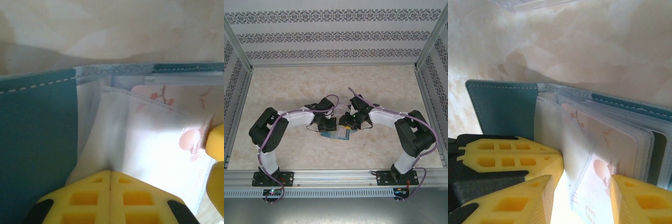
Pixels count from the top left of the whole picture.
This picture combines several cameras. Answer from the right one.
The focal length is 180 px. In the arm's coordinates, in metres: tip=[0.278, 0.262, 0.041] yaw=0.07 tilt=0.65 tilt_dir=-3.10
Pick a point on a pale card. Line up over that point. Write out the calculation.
Pale card: pixel (605, 149)
Where the gripper would land: (597, 168)
Offset right in the picture ≈ 0.005 m
Offset up in the picture ≈ 0.015 m
Picture right, in the arm's axes = (cos(yaw), sin(yaw)) = (cos(0.07), sin(0.07)) = (0.998, 0.070)
Picture up, in the arm's axes = (-sin(yaw), cos(yaw)) = (-0.070, 0.998)
Move = offset right × picture right + offset up × picture up = 0.005 × (0.998, 0.070) + 0.015 × (-0.070, 0.998) = (0.004, 0.015) m
Target = tip + move = (0.278, 0.262) + (0.004, 0.015) = (0.282, 0.277) m
Distance to move = √(0.004² + 0.015²) = 0.016 m
Lined up already (within 0.02 m)? 0.016 < 0.02, so yes
